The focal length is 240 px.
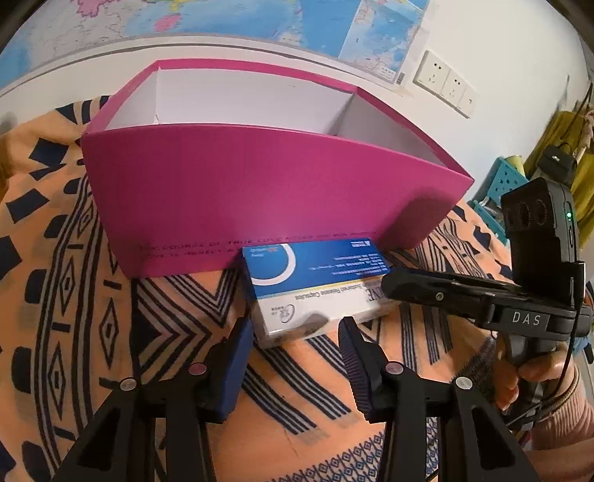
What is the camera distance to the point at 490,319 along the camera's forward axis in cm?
9.4

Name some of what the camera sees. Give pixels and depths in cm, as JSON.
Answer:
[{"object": "open magenta box", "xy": [256, 189], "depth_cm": 12.0}]

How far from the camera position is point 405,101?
0.41 meters

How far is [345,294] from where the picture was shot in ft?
0.49

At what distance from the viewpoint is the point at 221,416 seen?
58 mm

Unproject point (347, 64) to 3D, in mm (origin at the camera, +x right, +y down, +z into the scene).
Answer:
(86, -310, 332)

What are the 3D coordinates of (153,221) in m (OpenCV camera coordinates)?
(-0.075, -0.012, 0.111)

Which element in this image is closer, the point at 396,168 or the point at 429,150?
the point at 396,168

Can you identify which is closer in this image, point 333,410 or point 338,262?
point 333,410

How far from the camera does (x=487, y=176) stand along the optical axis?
2.289ft

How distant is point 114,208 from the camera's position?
94mm

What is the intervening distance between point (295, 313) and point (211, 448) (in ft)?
0.30

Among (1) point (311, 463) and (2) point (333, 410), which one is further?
(2) point (333, 410)

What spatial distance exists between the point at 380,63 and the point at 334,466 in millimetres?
538

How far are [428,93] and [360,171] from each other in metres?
0.47

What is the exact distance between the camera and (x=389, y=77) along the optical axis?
0.36 m

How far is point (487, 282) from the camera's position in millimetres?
153

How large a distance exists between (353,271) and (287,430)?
111 millimetres
